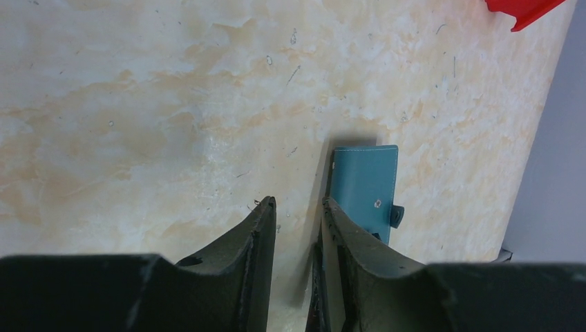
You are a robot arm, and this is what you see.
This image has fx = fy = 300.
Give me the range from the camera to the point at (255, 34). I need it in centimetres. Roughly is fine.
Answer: 19
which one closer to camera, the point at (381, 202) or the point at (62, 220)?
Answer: point at (62, 220)
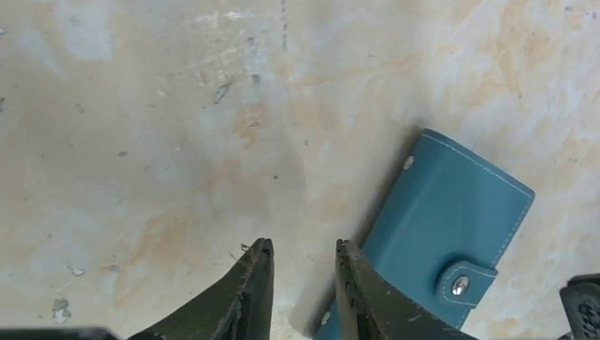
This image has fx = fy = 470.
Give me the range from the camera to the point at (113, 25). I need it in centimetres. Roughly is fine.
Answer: 13
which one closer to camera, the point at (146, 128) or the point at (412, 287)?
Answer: point at (146, 128)
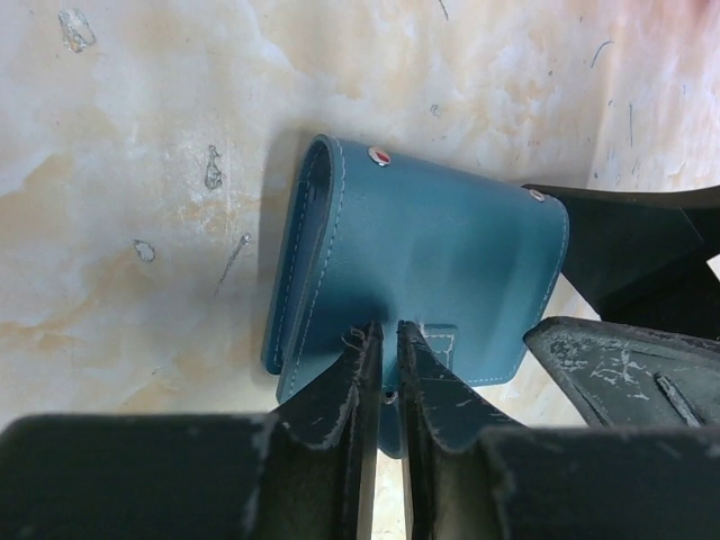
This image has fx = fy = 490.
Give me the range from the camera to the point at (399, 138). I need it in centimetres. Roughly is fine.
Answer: 16
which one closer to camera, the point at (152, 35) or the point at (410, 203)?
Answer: point at (152, 35)
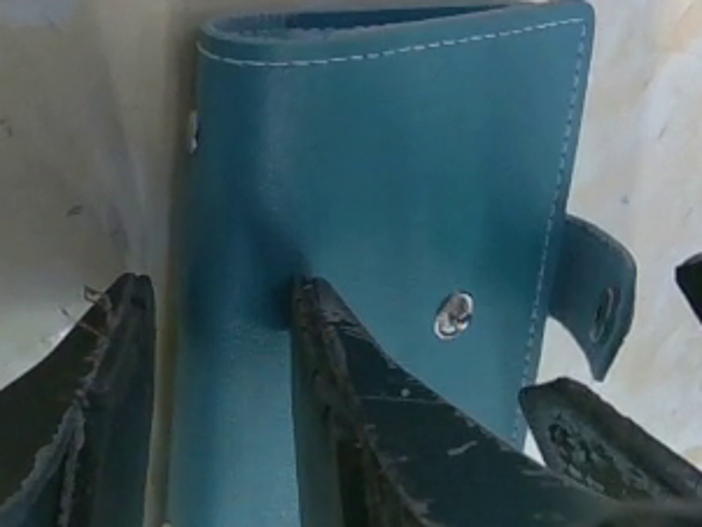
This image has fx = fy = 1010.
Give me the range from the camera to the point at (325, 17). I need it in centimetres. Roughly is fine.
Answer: 15
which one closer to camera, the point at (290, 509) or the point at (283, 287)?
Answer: point at (283, 287)
